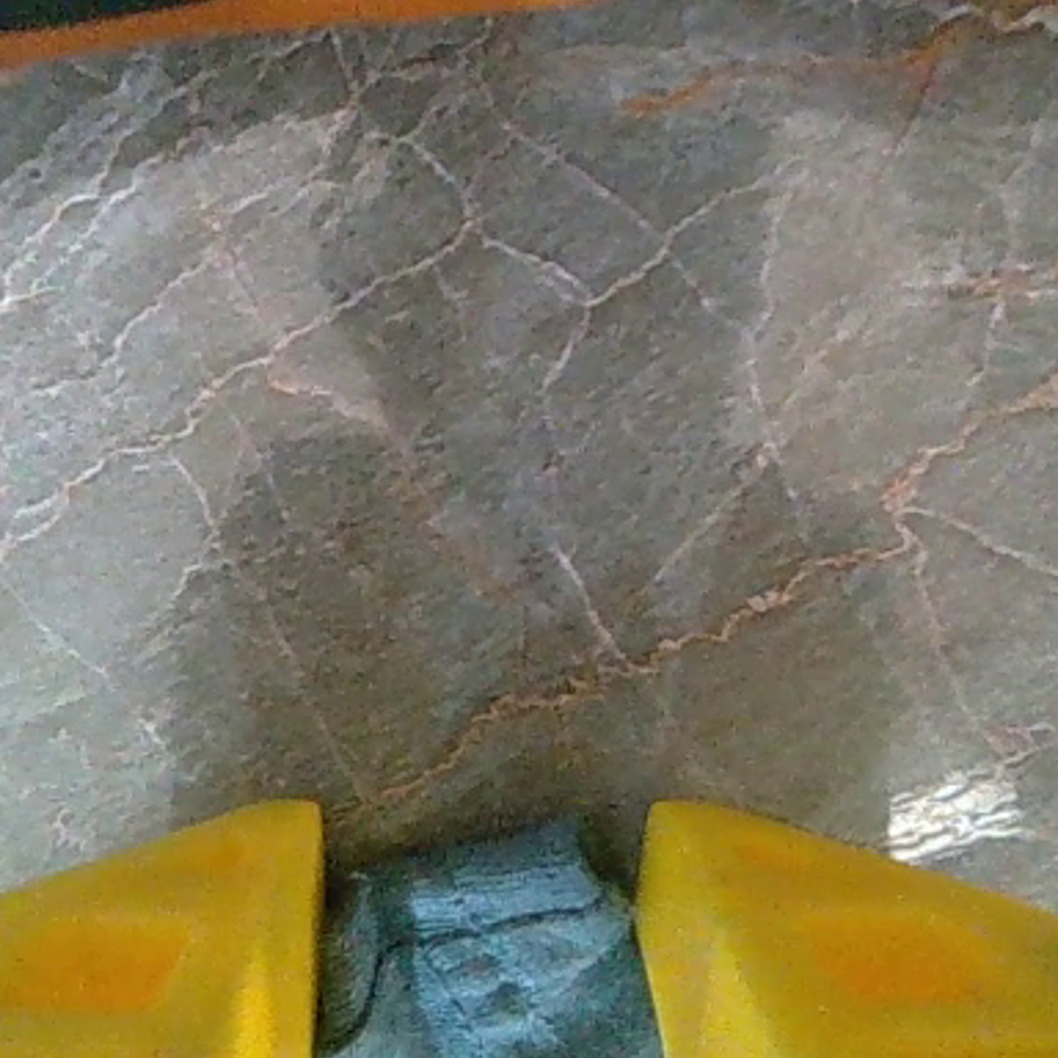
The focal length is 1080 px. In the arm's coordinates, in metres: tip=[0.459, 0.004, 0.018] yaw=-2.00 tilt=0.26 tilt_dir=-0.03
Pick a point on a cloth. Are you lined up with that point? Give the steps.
Cloth: at (486, 987)
Spot straight below the gripper: (492, 848)
Error right in the image ≈ 0.000 m
Error up in the image ≈ -0.011 m
Image right, in the arm's axes = (cos(yaw), sin(yaw)) = (cos(-2.00), sin(-2.00)) = (-0.416, -0.909)
Image up, in the arm's axes = (-sin(yaw), cos(yaw)) = (0.909, -0.416)
Move = error right × image right + error up × image up = 0.000 × (-0.416, -0.909) + (-0.011) × (0.909, -0.416) = (-0.010, 0.005) m
New position = tip + move = (0.459, 0.004) + (-0.010, 0.005) = (0.449, 0.009) m
Distance to move = √((-0.010)² + 0.005²) = 0.011 m
Lined up (within 0.02 m)? 0.011 < 0.02, so yes
